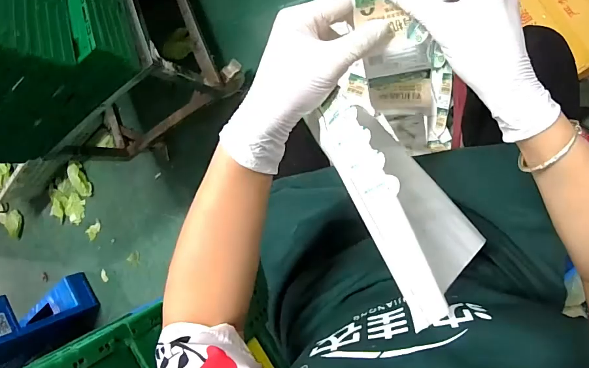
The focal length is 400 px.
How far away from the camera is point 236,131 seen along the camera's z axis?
30.3 cm

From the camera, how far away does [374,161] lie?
271 mm

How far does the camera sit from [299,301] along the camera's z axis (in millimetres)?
525

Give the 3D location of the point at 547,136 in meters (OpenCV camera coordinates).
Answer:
(0.184, -0.037, 0.253)

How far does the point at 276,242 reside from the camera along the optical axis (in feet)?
1.92

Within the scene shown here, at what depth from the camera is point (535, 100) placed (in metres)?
0.24

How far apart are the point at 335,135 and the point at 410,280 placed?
11.6 centimetres

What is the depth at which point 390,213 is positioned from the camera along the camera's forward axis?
257mm

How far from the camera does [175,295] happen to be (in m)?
0.34

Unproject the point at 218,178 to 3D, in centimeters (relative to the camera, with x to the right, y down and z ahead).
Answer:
(-6.0, -0.5, 31.6)

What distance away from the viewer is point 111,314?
1.42 m

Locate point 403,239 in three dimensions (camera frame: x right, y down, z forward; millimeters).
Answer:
(70, 36, 251)

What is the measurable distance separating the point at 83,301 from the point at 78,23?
3.739 feet

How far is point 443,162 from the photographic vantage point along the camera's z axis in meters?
0.48
